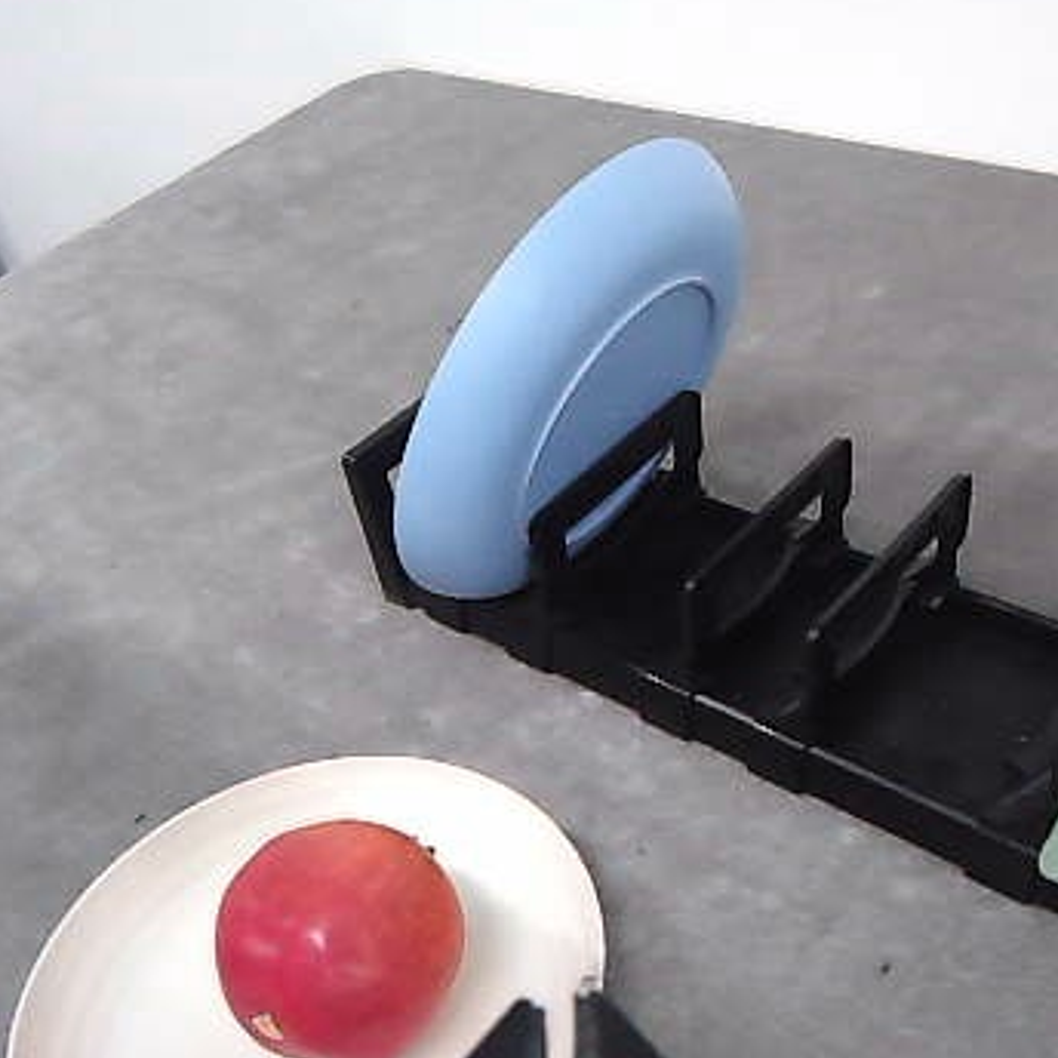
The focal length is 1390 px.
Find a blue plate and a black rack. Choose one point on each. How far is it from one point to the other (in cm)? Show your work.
Blue plate: at (601, 318), depth ≈ 48.1 cm
Black rack: at (936, 708), depth ≈ 52.8 cm
Offset across the image ≈ 18.7 cm
Depth offset = 52.8 - 48.1 = 4.7 cm
Straight-line distance = √(offset across the image² + depth offset²) = √(18.7² + 4.7²) = 19.3 cm
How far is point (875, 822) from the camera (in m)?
0.504
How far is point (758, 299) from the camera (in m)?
0.771
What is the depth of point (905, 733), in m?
0.523
